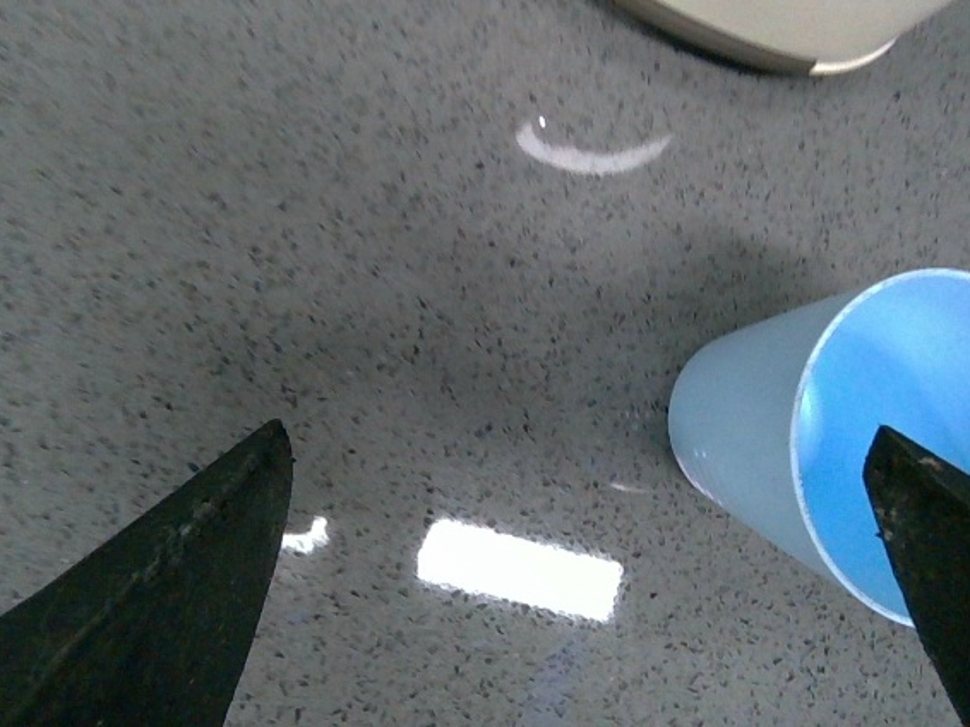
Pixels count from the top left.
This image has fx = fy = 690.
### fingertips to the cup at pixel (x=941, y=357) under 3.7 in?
no

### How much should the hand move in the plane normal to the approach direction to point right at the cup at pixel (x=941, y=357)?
right: 4.0 in and down: 1.1 in

